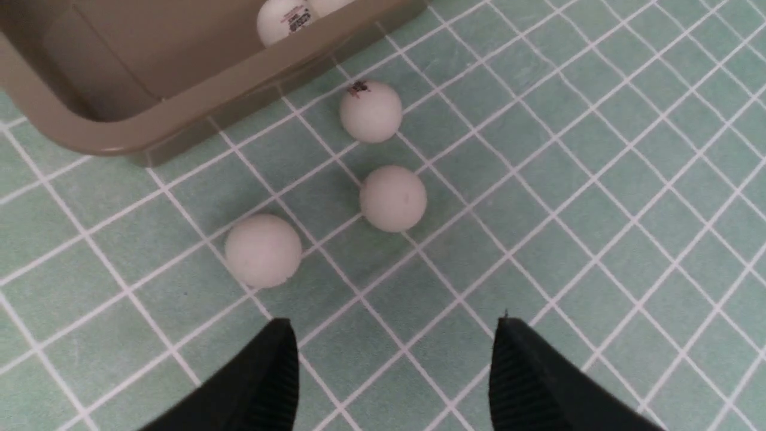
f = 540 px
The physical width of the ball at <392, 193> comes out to 4 cm.
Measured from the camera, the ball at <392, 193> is 30 cm away.
